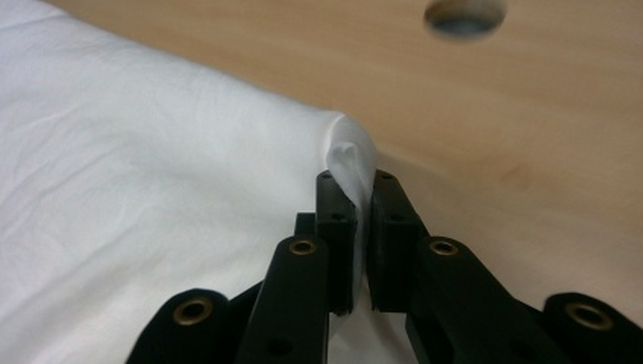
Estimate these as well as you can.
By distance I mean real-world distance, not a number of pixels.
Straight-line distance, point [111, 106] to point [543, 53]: twenty-five centimetres.
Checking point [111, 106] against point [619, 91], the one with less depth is point [619, 91].
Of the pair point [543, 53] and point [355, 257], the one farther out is point [543, 53].
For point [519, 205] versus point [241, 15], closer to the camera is point [519, 205].
